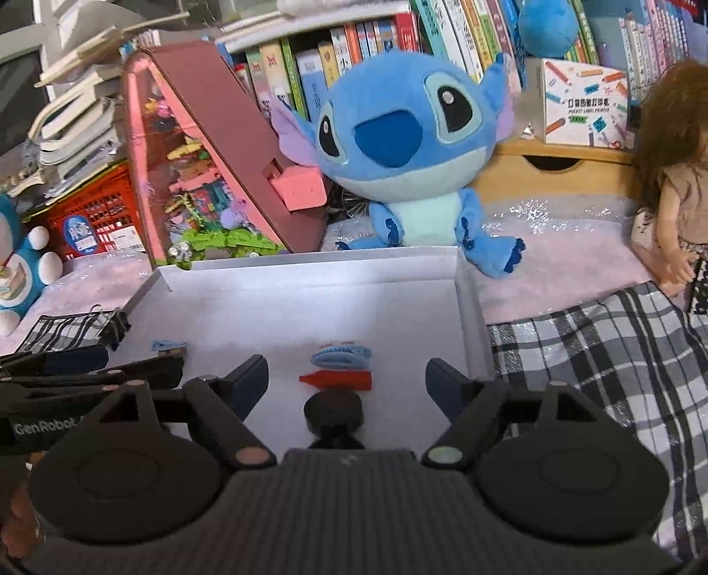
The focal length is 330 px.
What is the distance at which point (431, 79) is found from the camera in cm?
18.9

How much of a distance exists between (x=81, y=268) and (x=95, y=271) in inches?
2.41

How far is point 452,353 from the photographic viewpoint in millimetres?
206

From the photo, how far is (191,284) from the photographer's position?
30.5 cm

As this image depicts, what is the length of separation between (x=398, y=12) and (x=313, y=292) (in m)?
0.285

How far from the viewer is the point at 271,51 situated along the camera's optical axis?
292 millimetres

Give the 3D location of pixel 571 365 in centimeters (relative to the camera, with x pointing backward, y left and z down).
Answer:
(-17.3, -14.2, 5.3)

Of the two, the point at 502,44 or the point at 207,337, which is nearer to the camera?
the point at 207,337

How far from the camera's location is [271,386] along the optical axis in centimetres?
20.7

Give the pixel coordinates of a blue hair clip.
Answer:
(340, 356)

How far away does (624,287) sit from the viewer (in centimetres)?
21.9

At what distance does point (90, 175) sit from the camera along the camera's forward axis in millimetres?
313

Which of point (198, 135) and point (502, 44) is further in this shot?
point (502, 44)

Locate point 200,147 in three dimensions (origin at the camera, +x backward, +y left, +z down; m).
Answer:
(-0.250, 0.131, -0.118)

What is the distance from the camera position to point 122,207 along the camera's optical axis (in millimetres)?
371

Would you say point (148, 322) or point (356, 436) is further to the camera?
point (148, 322)

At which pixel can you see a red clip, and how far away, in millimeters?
(337,381), 197 millimeters

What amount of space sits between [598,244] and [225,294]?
0.371 metres

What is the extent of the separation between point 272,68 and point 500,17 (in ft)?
0.883
